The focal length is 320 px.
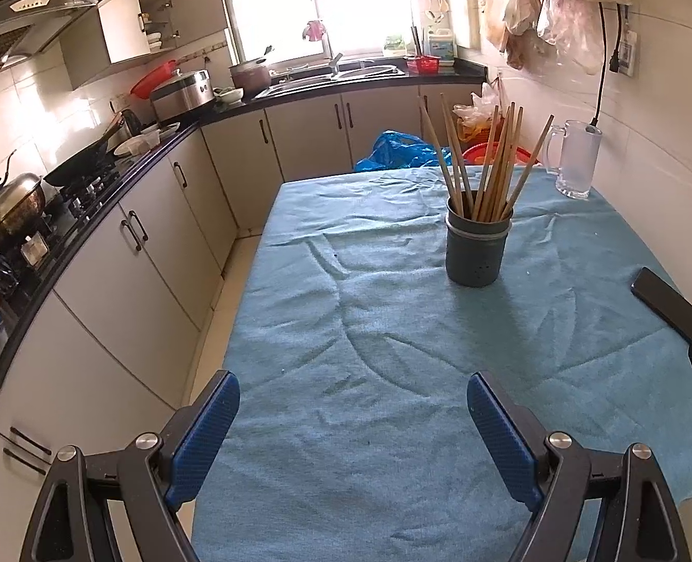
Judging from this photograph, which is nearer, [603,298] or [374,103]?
[603,298]

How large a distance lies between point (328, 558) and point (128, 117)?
1924 mm

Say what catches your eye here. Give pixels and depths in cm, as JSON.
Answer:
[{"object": "blue tablecloth", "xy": [357, 356], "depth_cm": 34.2}, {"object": "blue bag", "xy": [398, 149], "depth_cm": 94.9}, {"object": "dark grey holder", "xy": [477, 253], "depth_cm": 34.9}]

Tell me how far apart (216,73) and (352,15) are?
3.012ft

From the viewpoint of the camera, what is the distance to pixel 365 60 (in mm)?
1550

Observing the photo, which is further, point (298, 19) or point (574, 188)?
point (298, 19)

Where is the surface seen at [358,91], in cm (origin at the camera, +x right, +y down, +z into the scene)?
(5.2, -87.7, 128.5)

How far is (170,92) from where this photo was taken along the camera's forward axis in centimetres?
118.5

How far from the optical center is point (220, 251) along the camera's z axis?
159.2 centimetres

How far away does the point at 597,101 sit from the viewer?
540 mm

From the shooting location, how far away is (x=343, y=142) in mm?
1466

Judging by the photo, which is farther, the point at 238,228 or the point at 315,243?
the point at 238,228

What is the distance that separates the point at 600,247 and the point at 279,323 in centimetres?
52.0

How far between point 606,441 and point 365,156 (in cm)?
154.2

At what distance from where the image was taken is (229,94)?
1403 millimetres

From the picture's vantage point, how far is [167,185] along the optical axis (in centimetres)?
111.4

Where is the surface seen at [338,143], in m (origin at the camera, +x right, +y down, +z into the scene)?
(-0.039, -0.681, 1.470)

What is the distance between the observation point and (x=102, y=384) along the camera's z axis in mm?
675
